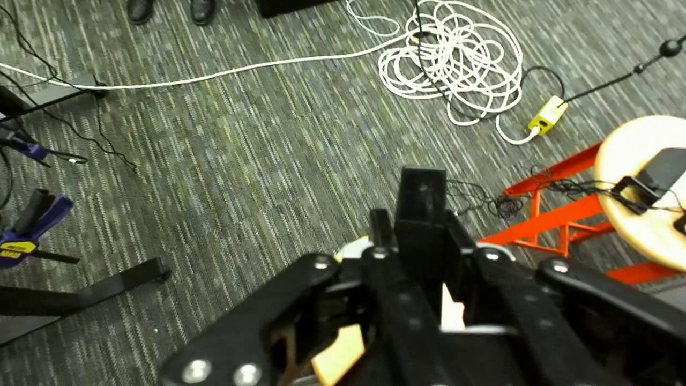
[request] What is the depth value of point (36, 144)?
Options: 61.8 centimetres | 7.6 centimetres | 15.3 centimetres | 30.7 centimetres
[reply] 61.8 centimetres
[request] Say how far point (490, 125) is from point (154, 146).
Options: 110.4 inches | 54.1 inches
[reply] 54.1 inches
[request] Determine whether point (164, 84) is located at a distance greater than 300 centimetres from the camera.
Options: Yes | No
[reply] No
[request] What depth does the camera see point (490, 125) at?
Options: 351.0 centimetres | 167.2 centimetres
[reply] 167.2 centimetres
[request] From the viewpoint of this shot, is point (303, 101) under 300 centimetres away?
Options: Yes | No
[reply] Yes
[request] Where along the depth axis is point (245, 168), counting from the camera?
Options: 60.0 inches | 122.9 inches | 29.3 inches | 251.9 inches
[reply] 60.0 inches
